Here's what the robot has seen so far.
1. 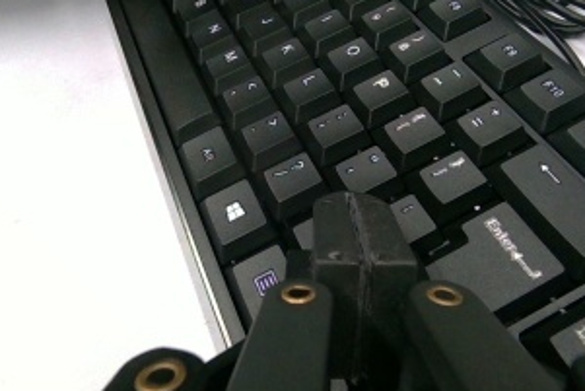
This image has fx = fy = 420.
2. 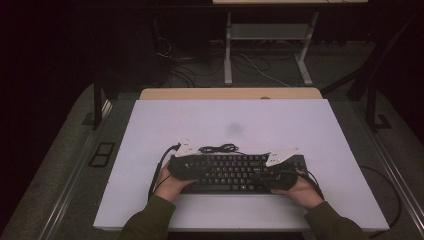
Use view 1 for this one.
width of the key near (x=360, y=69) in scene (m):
0.017
